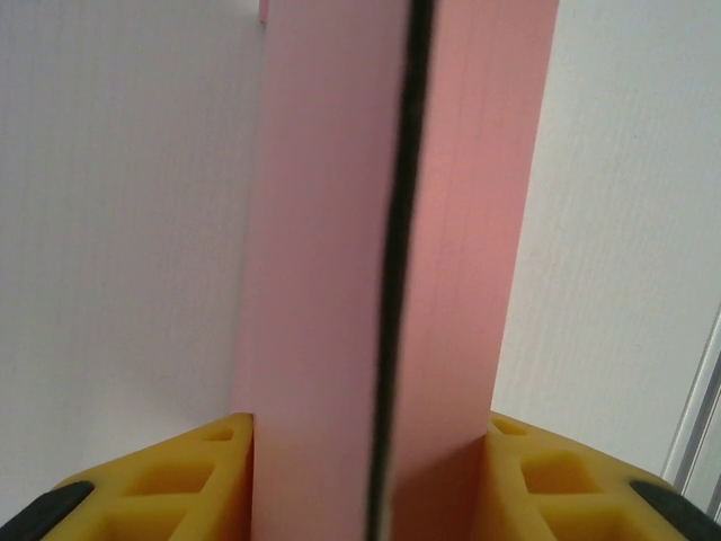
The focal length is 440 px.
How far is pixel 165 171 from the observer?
0.149m

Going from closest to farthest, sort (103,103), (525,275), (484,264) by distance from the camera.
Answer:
(484,264) → (103,103) → (525,275)

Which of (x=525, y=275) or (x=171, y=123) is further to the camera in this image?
(x=525, y=275)

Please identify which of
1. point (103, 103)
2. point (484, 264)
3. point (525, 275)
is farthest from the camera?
point (525, 275)

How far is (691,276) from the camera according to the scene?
0.228 metres

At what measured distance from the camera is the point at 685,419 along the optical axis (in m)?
0.241

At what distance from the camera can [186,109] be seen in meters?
0.148

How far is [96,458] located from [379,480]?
13.9 cm

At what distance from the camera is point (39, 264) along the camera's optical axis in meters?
0.143

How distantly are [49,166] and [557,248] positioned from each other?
0.656 feet

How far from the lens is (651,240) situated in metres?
0.217

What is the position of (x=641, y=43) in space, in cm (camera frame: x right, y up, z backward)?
(12.9, 10.2, -19.7)

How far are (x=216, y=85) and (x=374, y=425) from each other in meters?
0.133

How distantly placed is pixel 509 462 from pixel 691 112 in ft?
0.753

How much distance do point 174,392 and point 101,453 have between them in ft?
0.106

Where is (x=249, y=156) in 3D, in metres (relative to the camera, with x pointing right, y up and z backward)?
(-0.038, 0.040, -0.156)

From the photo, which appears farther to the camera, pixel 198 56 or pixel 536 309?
pixel 536 309

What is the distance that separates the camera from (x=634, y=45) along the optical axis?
7.73 inches

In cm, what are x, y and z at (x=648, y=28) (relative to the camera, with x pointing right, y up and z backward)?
(13.2, 10.9, -19.7)

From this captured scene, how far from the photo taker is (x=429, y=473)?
0.215ft

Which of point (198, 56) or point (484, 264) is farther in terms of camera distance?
point (198, 56)

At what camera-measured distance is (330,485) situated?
0.064 m

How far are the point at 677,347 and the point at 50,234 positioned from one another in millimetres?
290
